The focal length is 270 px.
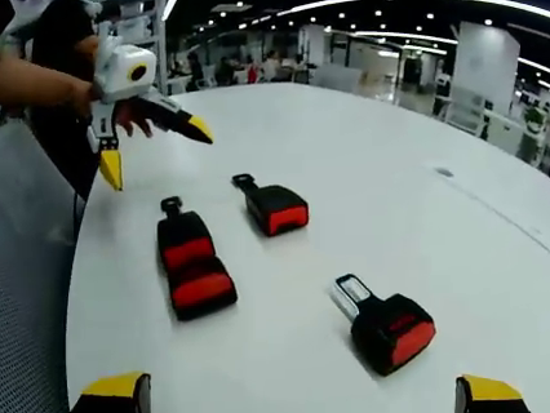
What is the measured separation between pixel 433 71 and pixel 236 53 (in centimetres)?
405.3

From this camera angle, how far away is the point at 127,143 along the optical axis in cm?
65.8

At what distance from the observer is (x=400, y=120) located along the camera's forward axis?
85.0cm

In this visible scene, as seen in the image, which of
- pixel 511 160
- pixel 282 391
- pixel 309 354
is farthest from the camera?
pixel 511 160

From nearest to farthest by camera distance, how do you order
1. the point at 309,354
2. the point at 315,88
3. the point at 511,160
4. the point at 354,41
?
the point at 309,354, the point at 511,160, the point at 315,88, the point at 354,41

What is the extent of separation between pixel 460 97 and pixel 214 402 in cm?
336.1

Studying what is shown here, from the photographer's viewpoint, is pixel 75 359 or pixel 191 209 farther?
pixel 191 209

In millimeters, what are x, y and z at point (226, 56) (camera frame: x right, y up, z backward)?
(-1091, 3353, -5374)

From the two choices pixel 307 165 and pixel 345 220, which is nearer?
pixel 345 220

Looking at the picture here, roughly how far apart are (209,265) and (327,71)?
5.927ft

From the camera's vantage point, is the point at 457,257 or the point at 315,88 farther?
the point at 315,88

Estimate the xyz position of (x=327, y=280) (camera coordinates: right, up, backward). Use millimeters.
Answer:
(46, -64, -231)

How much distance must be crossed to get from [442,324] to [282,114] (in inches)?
30.01

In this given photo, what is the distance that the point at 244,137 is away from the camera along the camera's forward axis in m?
0.605

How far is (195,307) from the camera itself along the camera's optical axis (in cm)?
19.3

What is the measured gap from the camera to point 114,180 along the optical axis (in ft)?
0.916

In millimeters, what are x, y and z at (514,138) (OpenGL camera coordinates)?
(2192, 755, -1795)

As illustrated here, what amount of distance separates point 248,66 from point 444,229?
551.5 centimetres

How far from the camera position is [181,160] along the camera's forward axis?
49.6cm

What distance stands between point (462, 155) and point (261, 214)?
1.936 ft

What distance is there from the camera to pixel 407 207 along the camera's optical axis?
1.110 ft

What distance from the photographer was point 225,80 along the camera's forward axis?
193.14 inches

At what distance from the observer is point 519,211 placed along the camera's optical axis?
35.2 cm
